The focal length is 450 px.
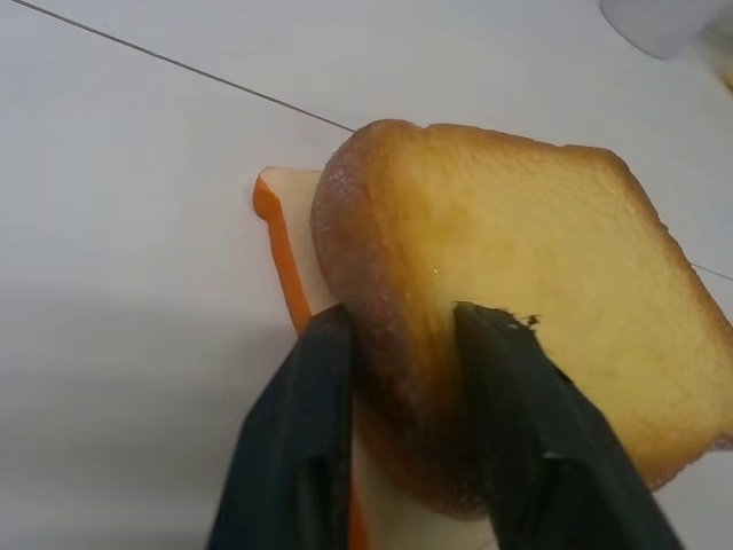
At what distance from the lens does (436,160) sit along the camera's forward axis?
0.370 feet

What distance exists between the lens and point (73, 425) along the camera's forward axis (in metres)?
0.092

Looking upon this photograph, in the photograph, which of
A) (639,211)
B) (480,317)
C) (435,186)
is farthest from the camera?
(639,211)

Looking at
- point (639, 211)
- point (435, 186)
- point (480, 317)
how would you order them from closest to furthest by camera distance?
point (480, 317), point (435, 186), point (639, 211)

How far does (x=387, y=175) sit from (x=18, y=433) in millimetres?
92

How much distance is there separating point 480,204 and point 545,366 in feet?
0.181

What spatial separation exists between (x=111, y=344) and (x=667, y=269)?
0.157 m

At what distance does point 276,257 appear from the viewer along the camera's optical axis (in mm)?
119

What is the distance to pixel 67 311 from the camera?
0.101 metres

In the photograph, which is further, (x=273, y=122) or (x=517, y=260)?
(x=273, y=122)

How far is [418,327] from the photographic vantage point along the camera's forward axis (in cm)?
8.7

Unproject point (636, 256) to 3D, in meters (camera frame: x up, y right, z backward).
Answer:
(0.008, 0.083, -0.135)

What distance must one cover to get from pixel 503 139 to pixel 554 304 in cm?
5.1

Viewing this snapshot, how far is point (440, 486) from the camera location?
0.276 feet

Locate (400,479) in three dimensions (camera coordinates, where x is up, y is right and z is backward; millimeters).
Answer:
(-39, 7, -89)

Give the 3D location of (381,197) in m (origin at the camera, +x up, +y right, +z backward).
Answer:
(0.018, 0.004, -0.097)

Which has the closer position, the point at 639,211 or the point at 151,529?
the point at 151,529

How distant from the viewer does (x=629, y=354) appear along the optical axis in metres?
0.118

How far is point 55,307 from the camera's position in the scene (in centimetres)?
10.1

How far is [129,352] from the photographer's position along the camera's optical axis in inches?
4.02
